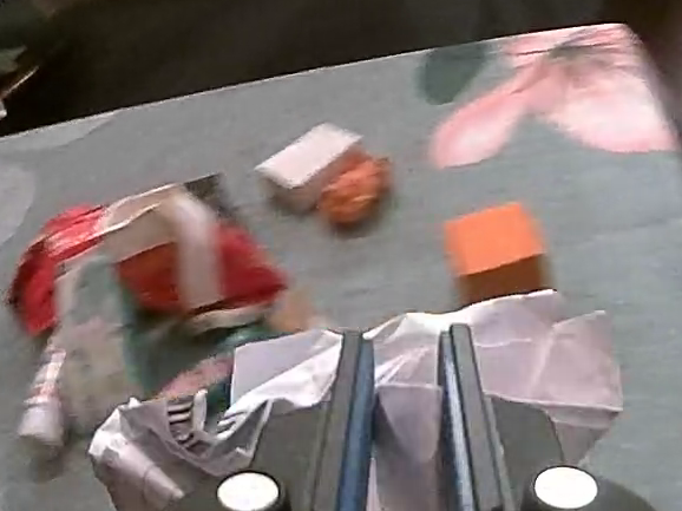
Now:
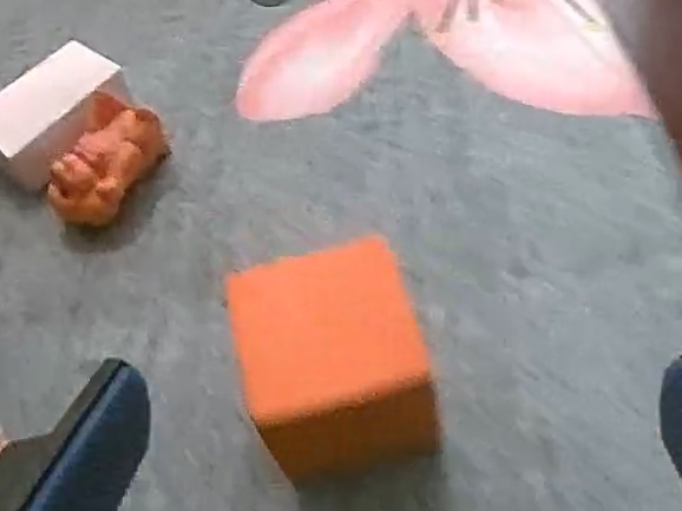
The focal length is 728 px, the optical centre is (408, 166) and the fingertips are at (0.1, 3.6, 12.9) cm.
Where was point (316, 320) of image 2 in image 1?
[489, 234]
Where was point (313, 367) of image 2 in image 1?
[490, 252]
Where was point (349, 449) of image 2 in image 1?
[508, 287]
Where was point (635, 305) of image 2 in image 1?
[660, 242]
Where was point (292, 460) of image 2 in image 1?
[481, 292]
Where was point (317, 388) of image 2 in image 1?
[492, 261]
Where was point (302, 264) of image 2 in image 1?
[481, 215]
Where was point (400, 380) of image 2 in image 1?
[531, 255]
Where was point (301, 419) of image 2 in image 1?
[485, 271]
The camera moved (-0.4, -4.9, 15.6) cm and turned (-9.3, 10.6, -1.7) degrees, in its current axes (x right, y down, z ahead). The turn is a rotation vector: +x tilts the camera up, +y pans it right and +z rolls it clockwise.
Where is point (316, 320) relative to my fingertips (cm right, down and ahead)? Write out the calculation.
Match in image 1: (489, 234)
Lens distortion: small
With the camera's turn undone = (489, 234) rotated by (9.3, -10.6, 1.7) degrees = (353, 116)
Disparity in y = 116 - 320 = -204 px
Pixels from centre = 116 - 166 = -50 px
Depth = (focal length * move down - pixels from centre * move ahead) / disparity = (728 * (-4.9) - (-50) * 15.6) / (-204) = (-3567.2 - (-780)) / (-204) = -2787.2 / (-204) = 13.7 cm
Right of the camera = (x - centre x) * depth / focal length = (316 - 408) * 13.7 / 728 = -1.7 cm
Down from the camera = (y - centre y) * depth / focal length = (320 - 166) * 13.7 / 728 = 2.9 cm
From the fingertips = (right, down, depth) - fingertips = (-1.7, 2.9, 13.7) - (0.1, 3.6, 12.9) = (-1.8, -0.7, 0.8) cm
Between the fingers? maybe
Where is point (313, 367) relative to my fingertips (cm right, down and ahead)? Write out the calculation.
Match in image 1: (490, 252)
Lens distortion: small
With the camera's turn undone = (490, 252) rotated by (9.3, -10.6, 1.7) degrees = (354, 133)
Disparity in y = 133 - 367 = -234 px
Pixels from centre = 133 - 166 = -33 px
Depth = (focal length * move down - pixels from centre * move ahead) / disparity = (728 * (-4.9) - (-33) * 15.6) / (-234) = (-3567.2 - (-514.8)) / (-234) = -3052.4 / (-234) = 13.0 cm
Right of the camera = (x - centre x) * depth / focal length = (313 - 408) * 13.0 / 728 = -1.7 cm
Down from the camera = (y - centre y) * depth / focal length = (367 - 166) * 13.0 / 728 = 3.6 cm
From the fingertips = (right, down, depth) - fingertips = (-1.7, 3.6, 13.0) - (0.1, 3.6, 12.9) = (-1.8, 0.0, 0.1) cm
Between the fingers? yes
